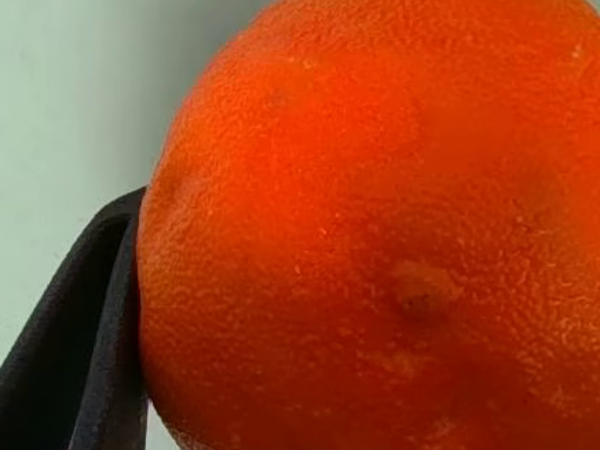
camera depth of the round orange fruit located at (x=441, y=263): 8.0 cm
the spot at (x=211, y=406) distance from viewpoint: 9.0 cm
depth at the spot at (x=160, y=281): 9.2 cm
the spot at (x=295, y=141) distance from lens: 8.5 cm
